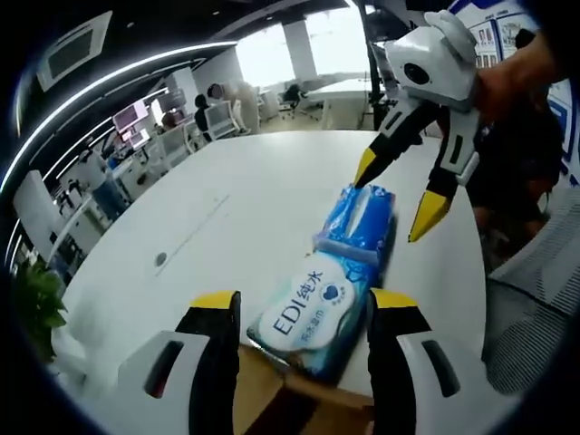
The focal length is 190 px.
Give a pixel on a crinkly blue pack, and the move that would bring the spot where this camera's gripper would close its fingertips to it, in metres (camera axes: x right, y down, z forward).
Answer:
(368,217), offset (0.096, -0.041, 0.121)

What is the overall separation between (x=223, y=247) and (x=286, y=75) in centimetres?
523.8

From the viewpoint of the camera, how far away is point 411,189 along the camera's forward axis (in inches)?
13.77

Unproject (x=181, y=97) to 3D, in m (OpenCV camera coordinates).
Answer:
(-2.245, -2.185, 2.726)

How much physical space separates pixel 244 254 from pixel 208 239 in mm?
104

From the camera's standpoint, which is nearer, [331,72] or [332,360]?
[332,360]

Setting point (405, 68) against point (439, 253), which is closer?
point (405, 68)

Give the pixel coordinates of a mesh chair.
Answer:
(535, 299)

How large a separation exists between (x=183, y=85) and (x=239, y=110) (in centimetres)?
389.8

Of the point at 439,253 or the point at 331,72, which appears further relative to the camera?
the point at 331,72

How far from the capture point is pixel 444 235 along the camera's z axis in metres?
0.250

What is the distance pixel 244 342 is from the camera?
0.652ft

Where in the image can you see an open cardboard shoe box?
(281, 403)

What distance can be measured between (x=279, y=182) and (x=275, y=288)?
0.917ft

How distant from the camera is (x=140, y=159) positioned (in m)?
2.178

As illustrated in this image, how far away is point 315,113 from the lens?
370.7 centimetres

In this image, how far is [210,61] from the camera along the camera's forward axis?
4371 mm

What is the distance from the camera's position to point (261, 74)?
14.174 feet

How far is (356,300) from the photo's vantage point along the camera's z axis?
0.166 meters

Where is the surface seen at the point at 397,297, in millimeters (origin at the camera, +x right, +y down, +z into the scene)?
(55, 48, 88)
